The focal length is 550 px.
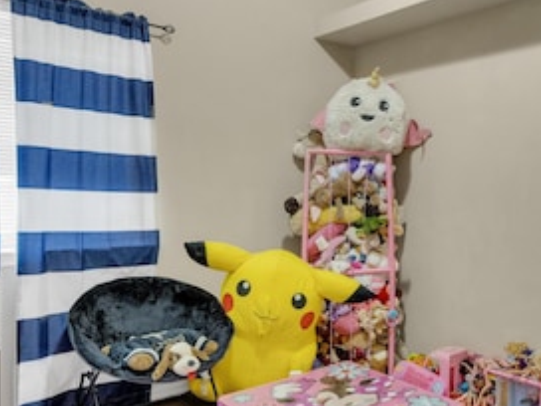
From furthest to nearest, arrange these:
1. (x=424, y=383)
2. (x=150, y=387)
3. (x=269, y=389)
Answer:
(x=150, y=387)
(x=424, y=383)
(x=269, y=389)

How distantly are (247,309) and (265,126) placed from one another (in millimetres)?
1228

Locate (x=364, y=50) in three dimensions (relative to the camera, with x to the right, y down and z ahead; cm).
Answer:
(70, -109, 382)

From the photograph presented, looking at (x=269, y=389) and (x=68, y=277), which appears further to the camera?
(x=68, y=277)

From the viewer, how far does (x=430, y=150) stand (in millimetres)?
3276

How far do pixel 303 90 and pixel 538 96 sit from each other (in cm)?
155

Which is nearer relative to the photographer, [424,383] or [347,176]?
[424,383]

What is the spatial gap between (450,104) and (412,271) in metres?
1.09

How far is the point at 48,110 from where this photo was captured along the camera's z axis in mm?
2813

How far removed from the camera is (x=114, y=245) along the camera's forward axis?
2989 mm

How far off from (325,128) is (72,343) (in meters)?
1.77

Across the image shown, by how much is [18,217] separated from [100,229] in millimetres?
353

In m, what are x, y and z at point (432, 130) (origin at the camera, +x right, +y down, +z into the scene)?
(1.02, -0.45, 3.26)

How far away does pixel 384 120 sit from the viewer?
10.4 ft

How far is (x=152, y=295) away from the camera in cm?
297

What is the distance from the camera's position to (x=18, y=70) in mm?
2751

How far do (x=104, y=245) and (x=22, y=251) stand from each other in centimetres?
35

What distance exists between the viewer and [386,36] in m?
3.59

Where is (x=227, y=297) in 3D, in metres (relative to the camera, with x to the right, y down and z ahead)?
(-0.19, 0.49, 2.97)

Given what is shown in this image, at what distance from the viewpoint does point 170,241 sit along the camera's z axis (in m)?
3.25

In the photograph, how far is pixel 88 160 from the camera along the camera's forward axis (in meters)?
2.91

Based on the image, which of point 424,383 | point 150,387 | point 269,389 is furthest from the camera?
point 150,387

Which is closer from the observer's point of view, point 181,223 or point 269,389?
point 269,389
